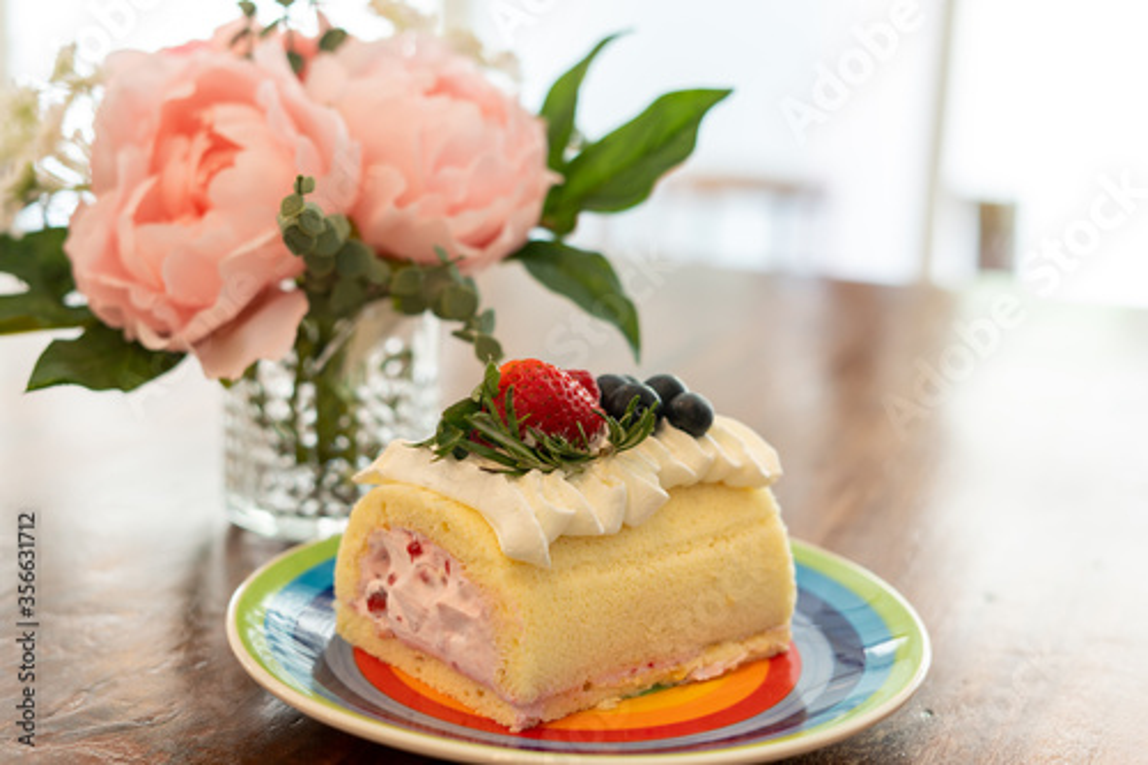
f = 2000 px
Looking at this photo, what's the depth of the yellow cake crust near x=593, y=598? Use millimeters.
501 mm
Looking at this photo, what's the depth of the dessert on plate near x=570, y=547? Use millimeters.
500 mm
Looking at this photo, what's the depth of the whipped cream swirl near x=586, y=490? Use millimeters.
503 mm
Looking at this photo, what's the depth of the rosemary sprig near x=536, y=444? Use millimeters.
507 mm
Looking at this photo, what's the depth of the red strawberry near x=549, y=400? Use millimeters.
503 mm
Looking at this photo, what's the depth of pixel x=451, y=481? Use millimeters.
501 mm
